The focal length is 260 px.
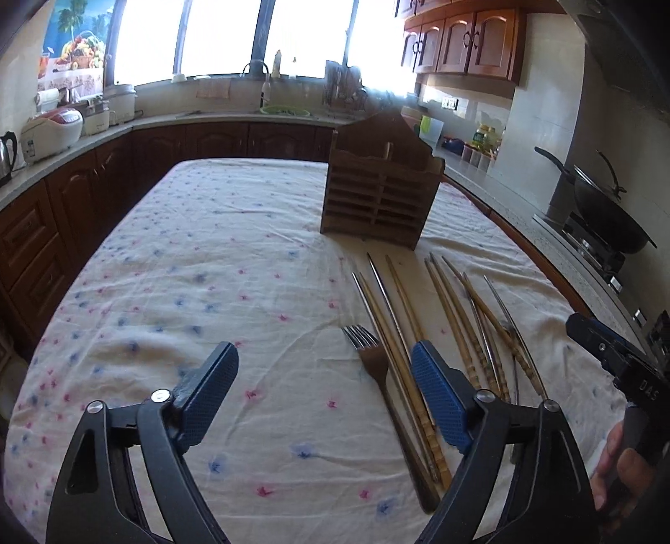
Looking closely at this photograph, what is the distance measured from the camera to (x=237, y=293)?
239mm

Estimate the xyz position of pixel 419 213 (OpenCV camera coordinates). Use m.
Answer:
(0.130, -0.082, 0.324)

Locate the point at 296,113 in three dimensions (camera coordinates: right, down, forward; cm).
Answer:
(-15.6, -96.7, 132.8)

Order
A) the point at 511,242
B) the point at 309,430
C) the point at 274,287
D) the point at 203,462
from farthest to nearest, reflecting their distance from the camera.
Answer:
the point at 511,242
the point at 274,287
the point at 309,430
the point at 203,462

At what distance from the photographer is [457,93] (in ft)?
4.129

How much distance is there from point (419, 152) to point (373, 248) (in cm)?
15.8

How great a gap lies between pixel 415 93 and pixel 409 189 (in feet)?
6.756

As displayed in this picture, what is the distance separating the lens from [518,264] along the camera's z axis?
39.3 cm

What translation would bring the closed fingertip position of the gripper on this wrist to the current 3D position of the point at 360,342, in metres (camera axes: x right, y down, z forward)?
(0.032, 0.021, 0.078)

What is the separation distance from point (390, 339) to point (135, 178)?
5.323ft

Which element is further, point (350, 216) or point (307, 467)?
point (350, 216)

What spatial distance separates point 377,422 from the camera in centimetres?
15.9

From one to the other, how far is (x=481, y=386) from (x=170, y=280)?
1.052 feet

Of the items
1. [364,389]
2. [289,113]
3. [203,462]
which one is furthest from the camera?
[289,113]

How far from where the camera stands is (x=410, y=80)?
5.230ft

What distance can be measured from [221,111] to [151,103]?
0.640m

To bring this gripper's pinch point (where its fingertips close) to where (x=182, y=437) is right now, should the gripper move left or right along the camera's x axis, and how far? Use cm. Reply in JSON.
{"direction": "left", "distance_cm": 4.0}

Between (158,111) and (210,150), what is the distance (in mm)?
829

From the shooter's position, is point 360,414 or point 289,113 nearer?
point 360,414

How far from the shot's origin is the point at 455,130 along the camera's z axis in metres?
1.340

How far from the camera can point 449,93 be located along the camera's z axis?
1.335m

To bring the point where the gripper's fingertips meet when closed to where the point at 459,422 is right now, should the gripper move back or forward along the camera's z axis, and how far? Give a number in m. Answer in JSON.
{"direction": "back", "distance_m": 0.068}

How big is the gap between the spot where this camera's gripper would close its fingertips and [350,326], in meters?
0.103

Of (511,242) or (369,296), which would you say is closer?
(369,296)

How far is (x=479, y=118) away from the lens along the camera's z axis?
110.3 cm

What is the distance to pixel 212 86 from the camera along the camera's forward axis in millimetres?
1327

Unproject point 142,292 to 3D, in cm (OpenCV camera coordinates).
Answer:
(-18.1, 1.8, 21.4)
